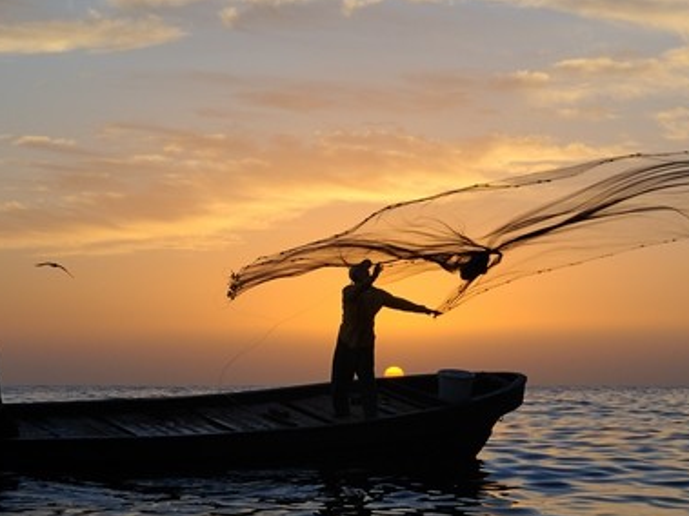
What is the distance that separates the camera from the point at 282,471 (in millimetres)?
18386

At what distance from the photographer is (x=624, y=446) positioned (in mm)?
27442

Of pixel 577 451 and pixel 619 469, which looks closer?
pixel 619 469

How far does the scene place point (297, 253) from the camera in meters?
19.0

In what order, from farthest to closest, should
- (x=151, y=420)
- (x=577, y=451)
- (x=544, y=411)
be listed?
(x=544, y=411) > (x=577, y=451) > (x=151, y=420)

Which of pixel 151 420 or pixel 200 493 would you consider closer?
pixel 200 493

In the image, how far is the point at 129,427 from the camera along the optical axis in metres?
20.5

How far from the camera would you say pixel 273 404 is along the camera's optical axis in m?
23.1

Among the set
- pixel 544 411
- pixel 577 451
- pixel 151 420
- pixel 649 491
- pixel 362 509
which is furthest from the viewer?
pixel 544 411

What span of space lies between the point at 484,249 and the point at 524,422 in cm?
2072

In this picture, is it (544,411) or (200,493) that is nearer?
(200,493)

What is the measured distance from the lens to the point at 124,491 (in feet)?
54.2

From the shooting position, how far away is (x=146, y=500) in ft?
51.5

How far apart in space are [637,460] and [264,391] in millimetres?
7537

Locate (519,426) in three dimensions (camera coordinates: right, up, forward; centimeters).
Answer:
(527, -509, 3544)

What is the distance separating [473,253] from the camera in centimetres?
1822

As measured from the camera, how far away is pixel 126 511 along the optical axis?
14.7m

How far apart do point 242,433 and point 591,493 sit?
5.30 metres

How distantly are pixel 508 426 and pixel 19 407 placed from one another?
59.0ft

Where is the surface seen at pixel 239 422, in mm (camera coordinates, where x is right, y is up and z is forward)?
(-1901, -2964, 20952)

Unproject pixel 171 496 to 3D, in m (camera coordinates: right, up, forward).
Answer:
(-2.38, -3.29, 16.00)

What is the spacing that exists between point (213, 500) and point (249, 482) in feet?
6.32

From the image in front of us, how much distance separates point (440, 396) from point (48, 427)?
6.94 metres
